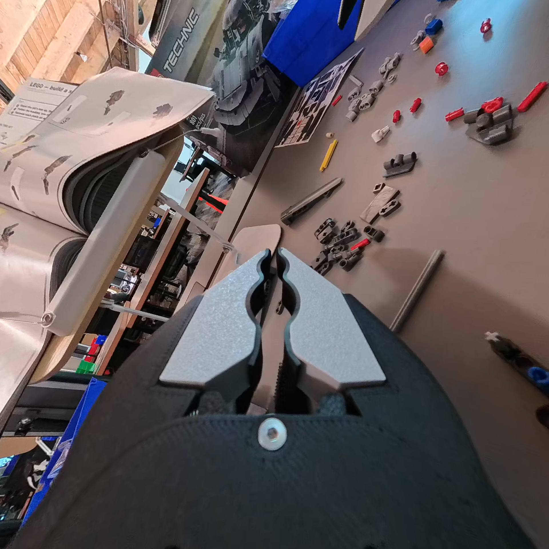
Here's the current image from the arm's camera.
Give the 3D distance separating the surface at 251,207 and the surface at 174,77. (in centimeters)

29.1 centimeters

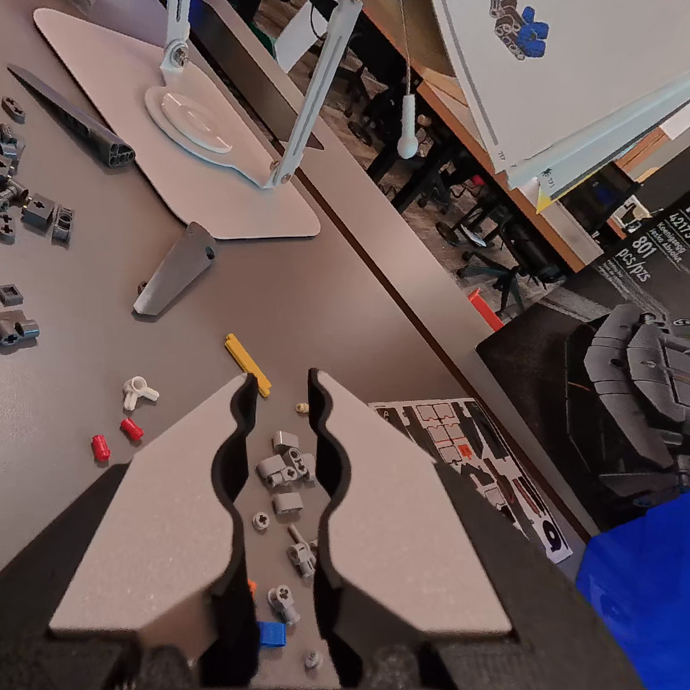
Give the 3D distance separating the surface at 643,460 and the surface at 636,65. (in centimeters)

30.2 centimeters

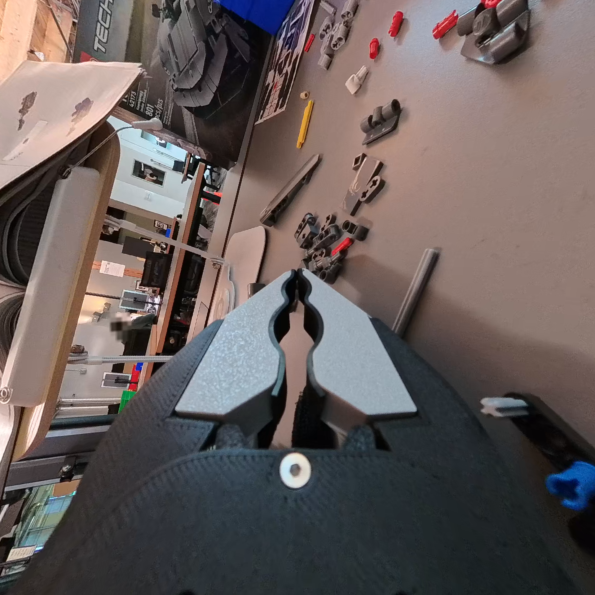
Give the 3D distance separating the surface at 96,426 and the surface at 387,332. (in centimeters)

75.7 centimeters

